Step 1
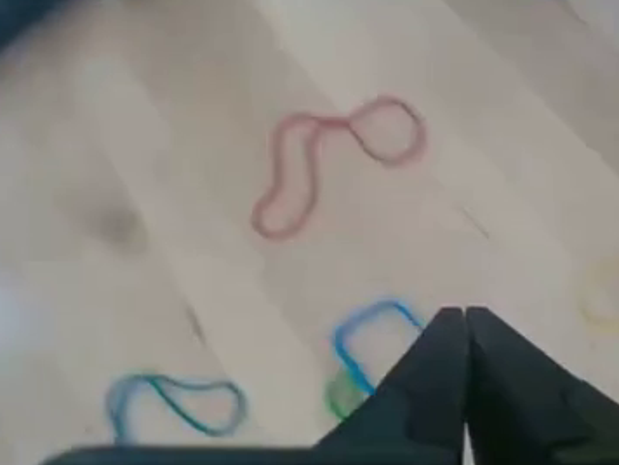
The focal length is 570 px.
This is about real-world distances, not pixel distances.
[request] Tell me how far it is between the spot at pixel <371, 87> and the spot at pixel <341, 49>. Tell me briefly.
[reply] About 36 mm apart.
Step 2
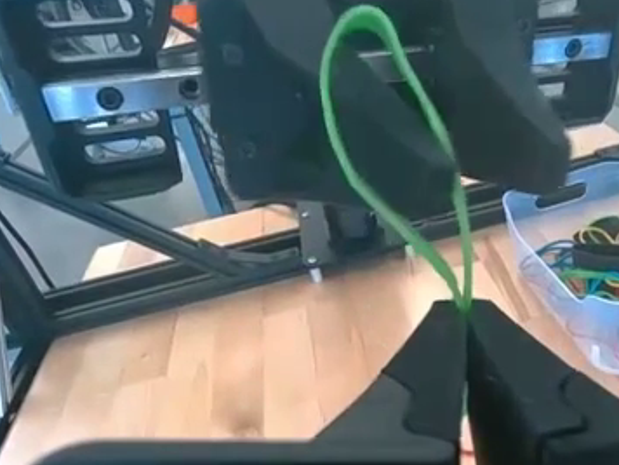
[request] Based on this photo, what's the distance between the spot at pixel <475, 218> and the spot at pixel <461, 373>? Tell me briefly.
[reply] Roughly 580 mm.
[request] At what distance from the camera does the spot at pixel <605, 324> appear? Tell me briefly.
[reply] Depth: 385 mm.
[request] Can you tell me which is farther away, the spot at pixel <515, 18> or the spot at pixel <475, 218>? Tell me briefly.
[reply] The spot at pixel <475, 218>, by depth.
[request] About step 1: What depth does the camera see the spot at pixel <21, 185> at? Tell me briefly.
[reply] Maybe 431 mm.
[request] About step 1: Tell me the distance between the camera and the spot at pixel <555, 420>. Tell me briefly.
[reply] Somewhere near 60 mm.
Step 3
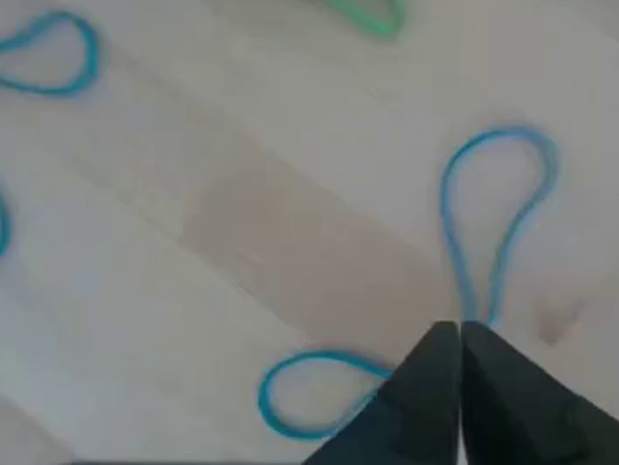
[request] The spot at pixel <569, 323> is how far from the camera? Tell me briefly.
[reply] Roughly 176 mm.
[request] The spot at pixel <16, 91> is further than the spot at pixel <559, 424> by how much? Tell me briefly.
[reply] About 173 mm.
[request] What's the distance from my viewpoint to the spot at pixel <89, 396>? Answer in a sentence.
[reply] The spot at pixel <89, 396> sits about 234 mm away.
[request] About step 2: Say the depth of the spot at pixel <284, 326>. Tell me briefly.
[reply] Approximately 575 mm.
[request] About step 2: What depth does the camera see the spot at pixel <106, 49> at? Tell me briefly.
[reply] 165 mm.
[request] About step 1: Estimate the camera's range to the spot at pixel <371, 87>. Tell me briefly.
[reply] Depth: 348 mm.
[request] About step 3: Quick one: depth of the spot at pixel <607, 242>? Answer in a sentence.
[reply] The spot at pixel <607, 242> sits about 171 mm away.
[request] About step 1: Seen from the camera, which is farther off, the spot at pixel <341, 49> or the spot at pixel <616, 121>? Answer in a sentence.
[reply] The spot at pixel <341, 49> sits farther back.
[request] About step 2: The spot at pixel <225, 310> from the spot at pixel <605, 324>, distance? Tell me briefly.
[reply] About 386 mm, straight-line.
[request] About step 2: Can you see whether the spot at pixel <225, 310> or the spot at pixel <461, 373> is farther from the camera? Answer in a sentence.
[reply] My answer is the spot at pixel <225, 310>.
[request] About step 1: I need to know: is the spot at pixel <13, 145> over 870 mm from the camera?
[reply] no
